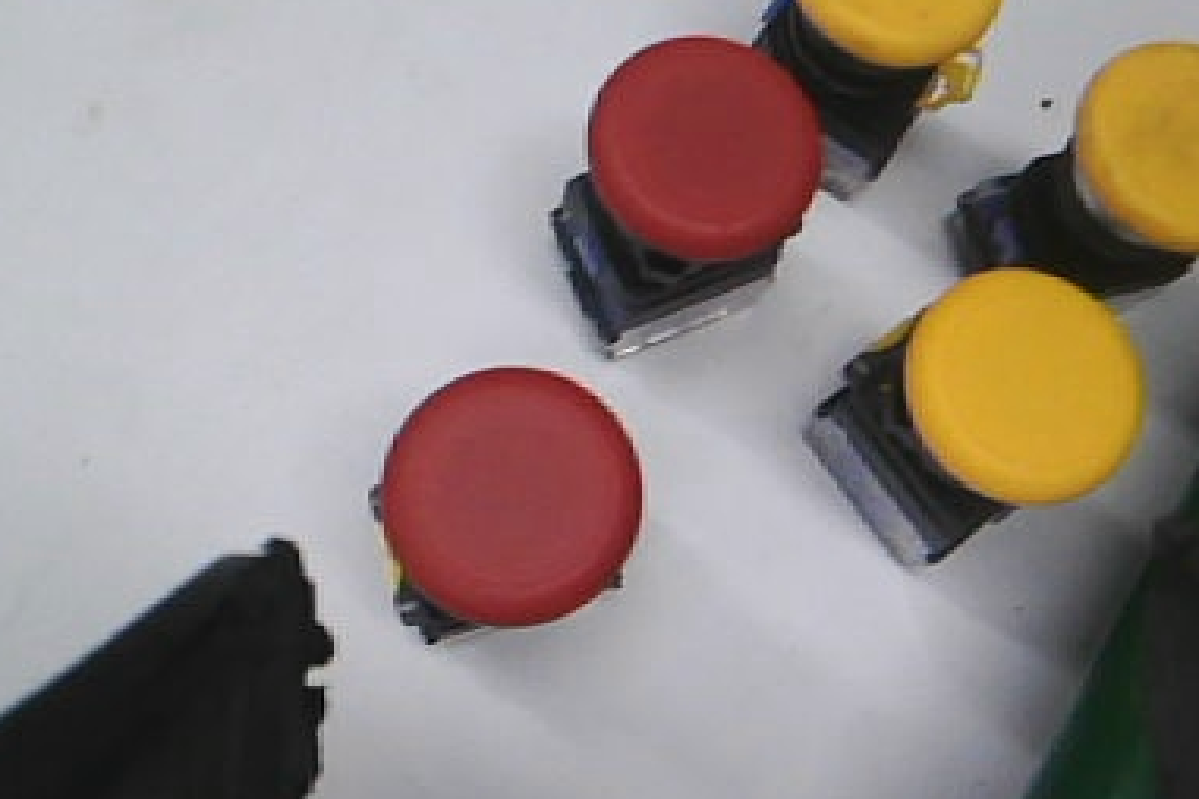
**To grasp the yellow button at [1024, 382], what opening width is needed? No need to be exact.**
~37 mm

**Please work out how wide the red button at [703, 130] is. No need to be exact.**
~37 mm

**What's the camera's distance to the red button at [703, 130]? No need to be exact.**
~246 mm

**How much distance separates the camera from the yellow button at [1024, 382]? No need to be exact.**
~241 mm

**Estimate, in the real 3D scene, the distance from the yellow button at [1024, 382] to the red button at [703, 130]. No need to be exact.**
~64 mm

